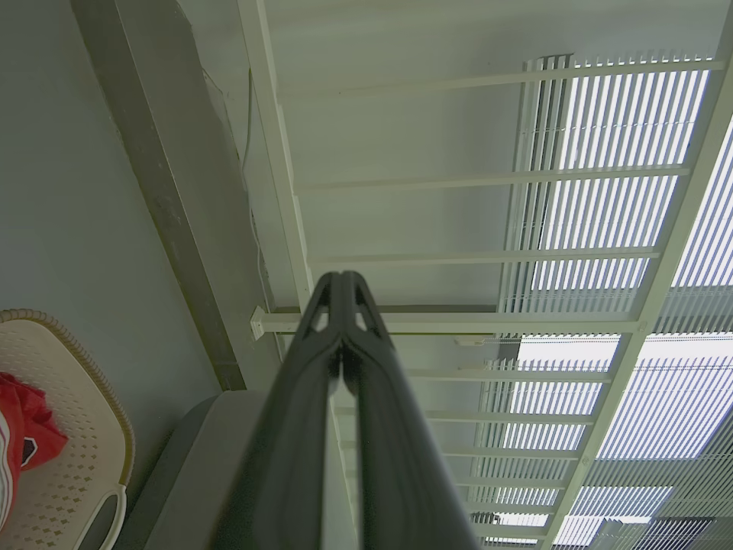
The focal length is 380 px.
1. Quick check: how far is the laundry basket at 68,428 from the spot at pixel 576,88? Reply in plain English.
The actual distance between the laundry basket at 68,428 and the spot at pixel 576,88 is close to 106.7 centimeters.
2. Where along the depth axis is the spot at pixel 625,446, counting from the camera? Reply in plain English.
The camera sees the spot at pixel 625,446 at a depth of 139.4 centimeters.
